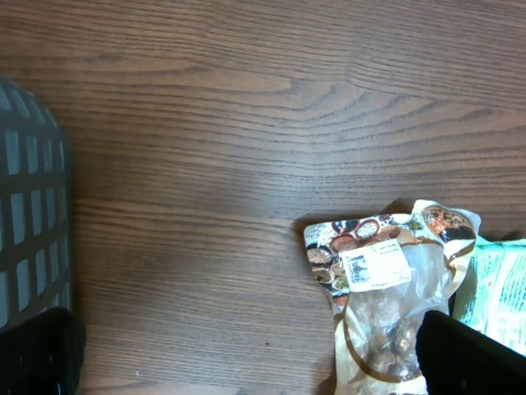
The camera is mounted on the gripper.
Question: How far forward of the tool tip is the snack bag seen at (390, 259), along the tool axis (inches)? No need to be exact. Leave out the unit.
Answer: 7

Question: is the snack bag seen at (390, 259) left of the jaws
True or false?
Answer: false

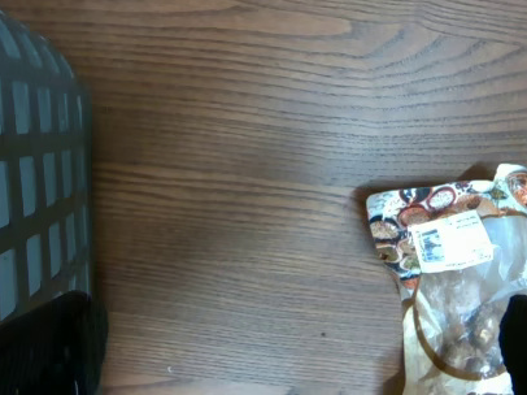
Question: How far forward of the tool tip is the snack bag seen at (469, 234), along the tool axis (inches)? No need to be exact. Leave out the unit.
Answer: 7

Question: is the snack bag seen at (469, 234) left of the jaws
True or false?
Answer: false

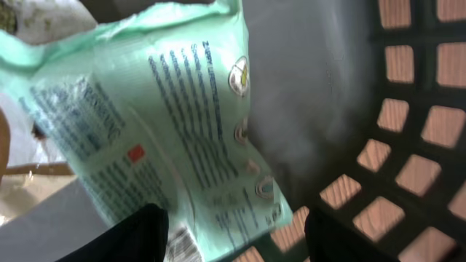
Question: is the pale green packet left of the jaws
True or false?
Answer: true

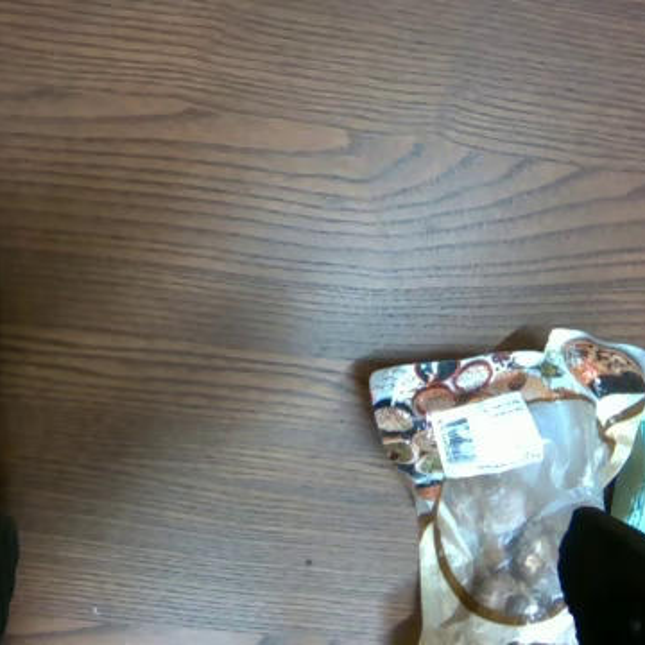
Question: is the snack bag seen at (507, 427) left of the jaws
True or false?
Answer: false

